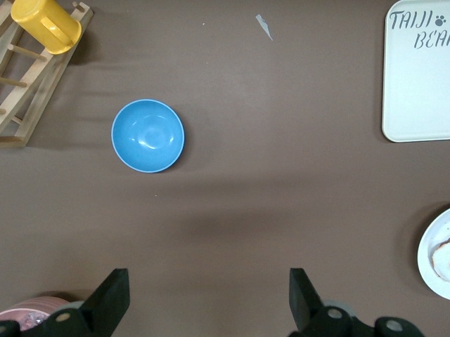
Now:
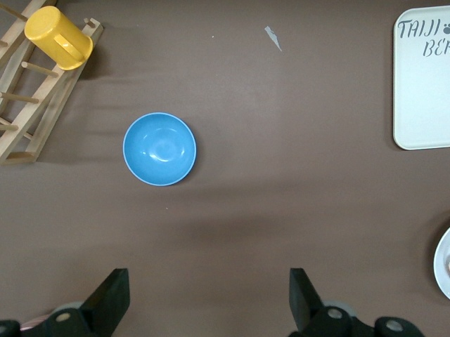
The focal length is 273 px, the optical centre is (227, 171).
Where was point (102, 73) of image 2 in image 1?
[92, 58]
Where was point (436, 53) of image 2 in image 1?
[427, 45]
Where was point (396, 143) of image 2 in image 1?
[385, 135]
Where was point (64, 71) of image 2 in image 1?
[52, 56]
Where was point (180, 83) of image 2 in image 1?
[170, 70]
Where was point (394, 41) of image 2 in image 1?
[385, 32]
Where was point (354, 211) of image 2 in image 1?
[341, 202]
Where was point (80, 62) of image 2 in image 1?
[68, 47]
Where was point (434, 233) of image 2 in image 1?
[420, 225]
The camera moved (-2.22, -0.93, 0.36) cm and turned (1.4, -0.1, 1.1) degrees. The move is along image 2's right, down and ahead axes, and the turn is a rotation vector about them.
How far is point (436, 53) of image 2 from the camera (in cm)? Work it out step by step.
In image 1: (427, 45)
Lens distortion: small
With the camera's turn undone = (427, 45) rotated by (-1.4, 0.1, -1.1) degrees = (423, 49)
Disparity in x = 423 - 436 = -13 px
Pixels from centre = 423 - 227 = 196 px
Depth = (focal length * move right - pixels from centre * move ahead) / disparity = (273 * (-2.22) - 196 * 0.36) / (-13) = (-606.06 - 70.56) / (-13) = -676.62 / (-13) = 52.0 cm
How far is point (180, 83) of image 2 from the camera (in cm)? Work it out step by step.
In image 1: (170, 70)
Lens distortion: small
With the camera's turn undone = (170, 70) rotated by (-1.4, 0.1, -1.1) degrees = (169, 79)
Disparity in x = 169 - 180 = -11 px
Pixels from centre = 169 - 227 = -58 px
Depth = (focal length * move right - pixels from centre * move ahead) / disparity = (273 * (-2.22) - (-58) * 0.36) / (-11) = (-606.06 - (-20.88)) / (-11) = -585.18 / (-11) = 53.2 cm
